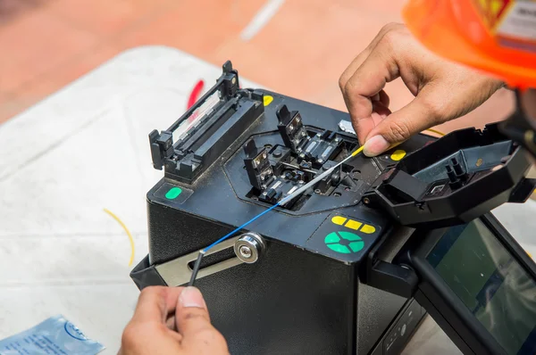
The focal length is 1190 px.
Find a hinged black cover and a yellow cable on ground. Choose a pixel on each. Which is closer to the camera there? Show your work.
Hinged black cover: at (453, 179), depth ≈ 75.6 cm
Yellow cable on ground: at (128, 234), depth ≈ 95.3 cm
Comparison: 75.6 < 95.3
Answer: hinged black cover
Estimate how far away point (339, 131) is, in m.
0.848
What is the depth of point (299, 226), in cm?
76.5
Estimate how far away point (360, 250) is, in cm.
74.8
